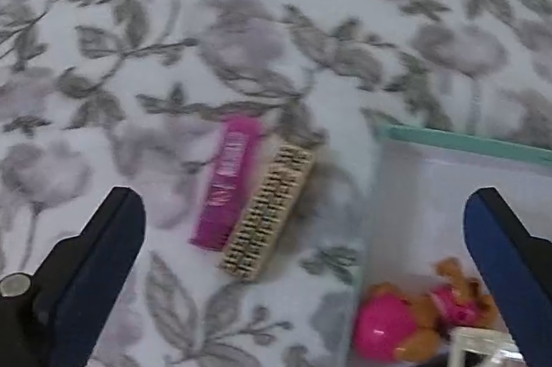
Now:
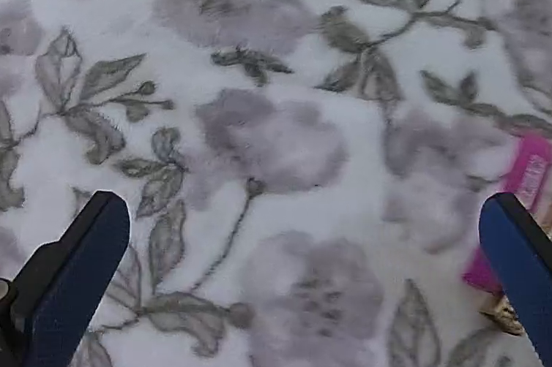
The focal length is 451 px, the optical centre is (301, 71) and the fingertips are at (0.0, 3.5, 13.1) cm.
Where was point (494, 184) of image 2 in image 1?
[209, 164]
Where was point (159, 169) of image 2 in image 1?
out of view
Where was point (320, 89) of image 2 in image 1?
[68, 129]
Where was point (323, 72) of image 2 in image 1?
[68, 116]
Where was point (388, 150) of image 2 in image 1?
[118, 159]
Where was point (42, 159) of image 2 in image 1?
out of view
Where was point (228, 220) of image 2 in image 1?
[25, 233]
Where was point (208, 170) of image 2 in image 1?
[8, 203]
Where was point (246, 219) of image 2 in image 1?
[35, 230]
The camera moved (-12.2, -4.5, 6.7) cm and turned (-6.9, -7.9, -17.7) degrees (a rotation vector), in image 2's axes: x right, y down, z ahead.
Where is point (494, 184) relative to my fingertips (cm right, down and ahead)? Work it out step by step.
Match in image 1: (209, 164)
Lens distortion: too large to triangulate
Estimated depth ≈ 20.1 cm
Right of the camera ≈ 9.5 cm
Down from the camera ≈ 5.5 cm
Offset = (right, down, depth) − fingertips = (9.5, 5.5, 20.1) − (0.0, 3.5, 13.1) = (9.5, 2.0, 7.0) cm
Is that point where the fingertips would close? no
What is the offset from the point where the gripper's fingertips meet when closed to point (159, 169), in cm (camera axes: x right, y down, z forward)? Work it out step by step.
Match in image 1: out of view, so can't triangulate
Estimated depth ≈ 19.3 cm
Right of the camera ≈ -6.4 cm
Down from the camera ≈ 4.4 cm
Offset = (right, down, depth) − fingertips = (-6.4, 4.4, 19.3) − (0.0, 3.5, 13.1) = (-6.4, 0.9, 6.2) cm
Is that point where the fingertips would close? no
